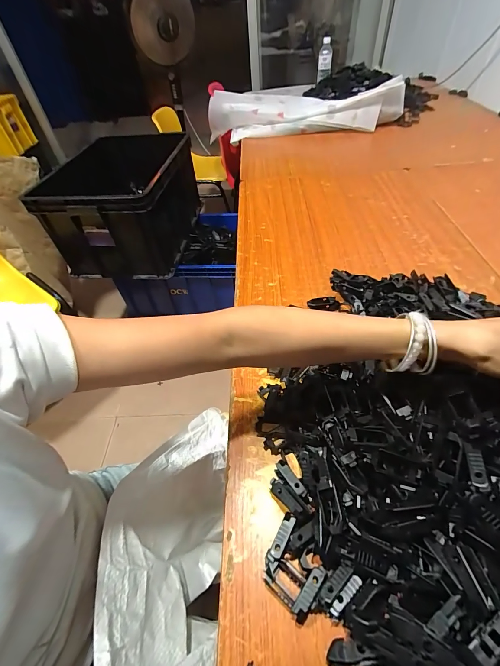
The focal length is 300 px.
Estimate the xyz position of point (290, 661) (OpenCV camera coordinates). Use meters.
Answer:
(0.036, 0.290, 0.265)

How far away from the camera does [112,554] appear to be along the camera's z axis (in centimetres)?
33.8

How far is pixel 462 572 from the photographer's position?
0.244 metres

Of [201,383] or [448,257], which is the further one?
[201,383]

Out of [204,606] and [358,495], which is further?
[204,606]

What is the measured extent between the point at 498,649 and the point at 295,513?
0.555ft

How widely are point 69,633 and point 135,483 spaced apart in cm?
14.7

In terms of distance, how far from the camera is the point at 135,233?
1.019 metres

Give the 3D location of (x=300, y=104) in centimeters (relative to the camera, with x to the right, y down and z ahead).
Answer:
(19.1, -87.5, 115.0)

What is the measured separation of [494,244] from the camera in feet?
2.094

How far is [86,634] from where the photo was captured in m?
0.301

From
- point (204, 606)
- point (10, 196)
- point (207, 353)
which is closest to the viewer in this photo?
point (207, 353)

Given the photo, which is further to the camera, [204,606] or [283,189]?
[283,189]

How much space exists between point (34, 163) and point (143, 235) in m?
0.430

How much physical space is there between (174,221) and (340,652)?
118.8cm

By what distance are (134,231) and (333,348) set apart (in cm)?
93.3

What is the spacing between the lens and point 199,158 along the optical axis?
5.724 feet

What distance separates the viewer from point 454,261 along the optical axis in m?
0.610

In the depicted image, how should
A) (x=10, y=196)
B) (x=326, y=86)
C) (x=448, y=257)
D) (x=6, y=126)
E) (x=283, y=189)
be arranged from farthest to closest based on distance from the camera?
1. (x=6, y=126)
2. (x=326, y=86)
3. (x=10, y=196)
4. (x=283, y=189)
5. (x=448, y=257)

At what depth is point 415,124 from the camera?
1.153m

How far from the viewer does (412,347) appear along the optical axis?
10.83 inches

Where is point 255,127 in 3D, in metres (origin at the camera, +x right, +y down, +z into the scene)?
(0.021, -0.804, 1.174)

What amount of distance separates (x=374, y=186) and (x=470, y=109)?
2.811 ft
